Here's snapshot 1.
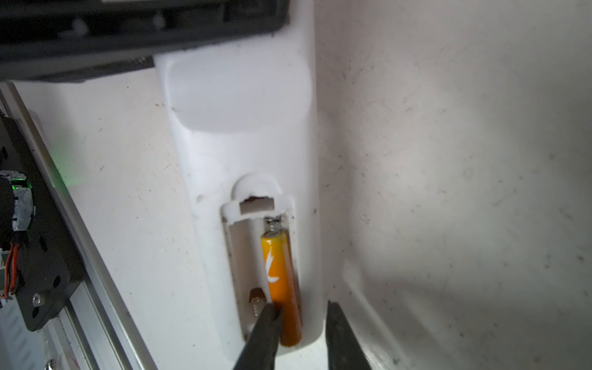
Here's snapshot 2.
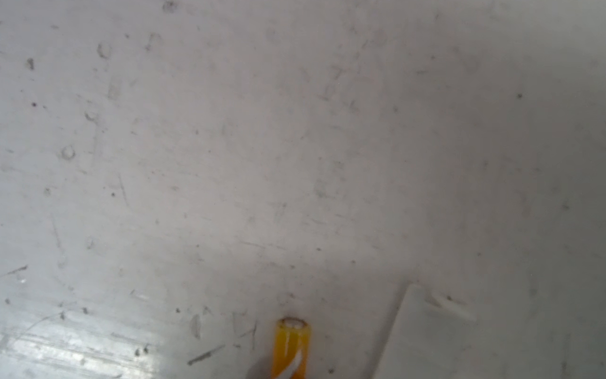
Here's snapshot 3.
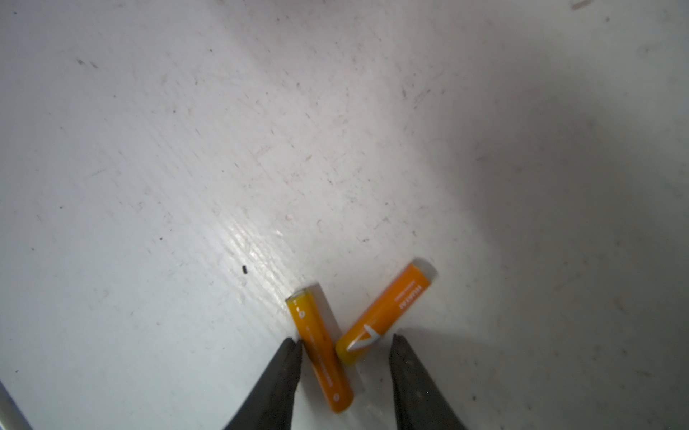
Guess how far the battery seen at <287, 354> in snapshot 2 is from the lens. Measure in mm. It's 88 mm away.
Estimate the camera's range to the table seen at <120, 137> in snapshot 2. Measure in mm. Depth: 87 mm.
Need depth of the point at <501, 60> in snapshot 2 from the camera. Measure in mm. I'd estimate 111 mm.
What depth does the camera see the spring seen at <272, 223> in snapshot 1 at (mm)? About 88 mm from the camera.
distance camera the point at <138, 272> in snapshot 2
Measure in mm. 87 mm, roughly.
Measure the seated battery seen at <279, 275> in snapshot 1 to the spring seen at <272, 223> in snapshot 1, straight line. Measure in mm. Just about 18 mm.
